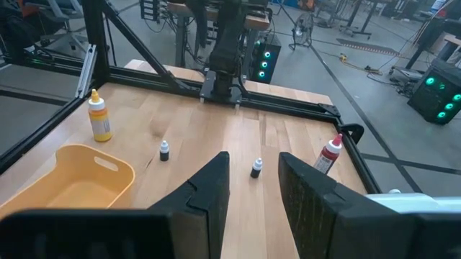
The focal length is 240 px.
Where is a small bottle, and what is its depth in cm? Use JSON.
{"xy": [98, 112], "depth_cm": 46.3}
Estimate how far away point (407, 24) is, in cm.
468.5
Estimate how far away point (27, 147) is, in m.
0.459
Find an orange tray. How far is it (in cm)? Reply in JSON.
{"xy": [88, 180], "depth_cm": 41.3}
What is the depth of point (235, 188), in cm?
46.7
